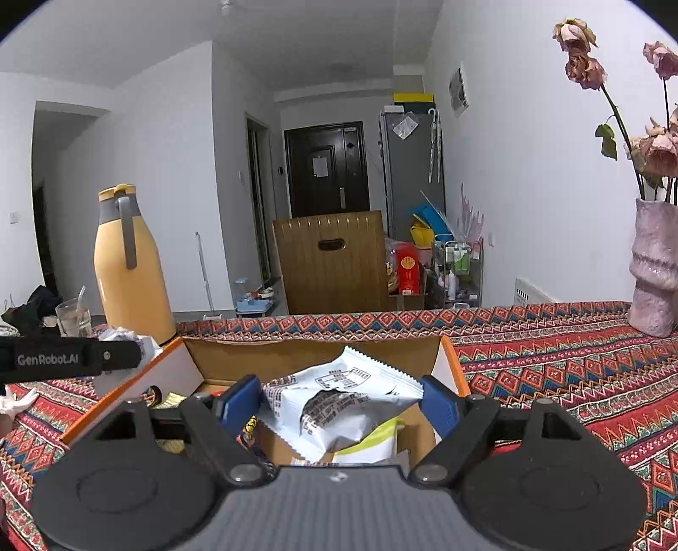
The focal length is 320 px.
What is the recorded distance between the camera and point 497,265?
5.199 ft

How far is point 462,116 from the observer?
1781 millimetres

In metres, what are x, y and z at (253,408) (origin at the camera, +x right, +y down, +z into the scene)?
(-0.036, 0.042, 0.122)

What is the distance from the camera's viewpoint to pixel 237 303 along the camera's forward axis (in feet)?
9.276

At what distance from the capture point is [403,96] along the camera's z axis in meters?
2.557

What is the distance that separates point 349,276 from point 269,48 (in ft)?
9.918

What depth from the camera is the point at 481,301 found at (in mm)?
1904

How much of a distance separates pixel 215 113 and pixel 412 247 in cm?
212.1

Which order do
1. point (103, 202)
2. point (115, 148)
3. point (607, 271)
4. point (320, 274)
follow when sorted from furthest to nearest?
point (115, 148) → point (320, 274) → point (607, 271) → point (103, 202)

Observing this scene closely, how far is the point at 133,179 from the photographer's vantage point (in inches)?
95.92

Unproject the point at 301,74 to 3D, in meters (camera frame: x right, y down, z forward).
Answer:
(-0.513, -3.010, 3.280)

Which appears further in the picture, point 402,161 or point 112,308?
point 402,161

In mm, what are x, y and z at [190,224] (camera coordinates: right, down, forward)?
(-1363, -743, 2565)

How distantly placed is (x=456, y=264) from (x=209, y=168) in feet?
7.042

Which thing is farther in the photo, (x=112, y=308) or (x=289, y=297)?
(x=289, y=297)

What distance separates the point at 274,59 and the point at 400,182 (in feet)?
6.964

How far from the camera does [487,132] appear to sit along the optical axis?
142.5cm

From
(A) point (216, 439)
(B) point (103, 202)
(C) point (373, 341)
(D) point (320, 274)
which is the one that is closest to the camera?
(A) point (216, 439)

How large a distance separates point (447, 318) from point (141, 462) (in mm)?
534

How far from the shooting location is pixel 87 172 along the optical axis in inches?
95.35

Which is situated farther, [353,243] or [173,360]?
[353,243]

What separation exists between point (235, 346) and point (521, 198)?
1.355 m

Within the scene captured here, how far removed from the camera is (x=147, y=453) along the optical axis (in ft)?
0.179
